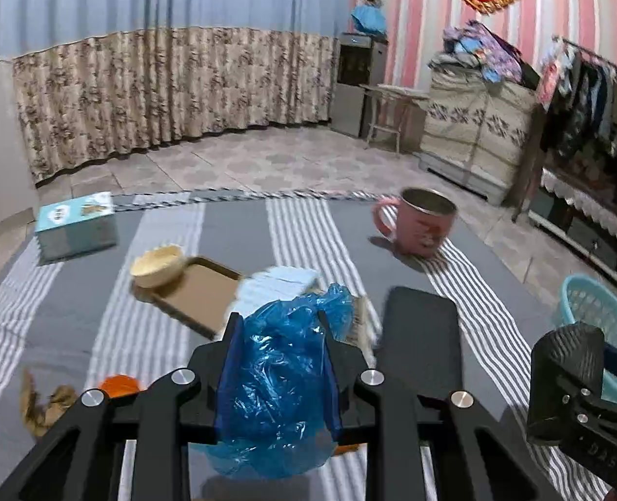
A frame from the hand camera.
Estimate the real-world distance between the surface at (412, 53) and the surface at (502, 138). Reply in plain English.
Straight line: 1.26 metres.
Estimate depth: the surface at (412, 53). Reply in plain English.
Close to 2.23 metres.
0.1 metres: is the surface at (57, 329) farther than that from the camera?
Yep
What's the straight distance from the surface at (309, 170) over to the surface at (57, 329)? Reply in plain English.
1.80 metres or so.
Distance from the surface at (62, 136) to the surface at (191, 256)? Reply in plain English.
Roughly 2.06 metres.
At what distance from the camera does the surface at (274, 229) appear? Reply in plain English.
Maybe 0.39 metres.
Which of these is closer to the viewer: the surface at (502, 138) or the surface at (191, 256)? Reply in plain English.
The surface at (191, 256) is in front.
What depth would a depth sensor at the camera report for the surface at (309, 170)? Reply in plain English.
1.89 metres, roughly.
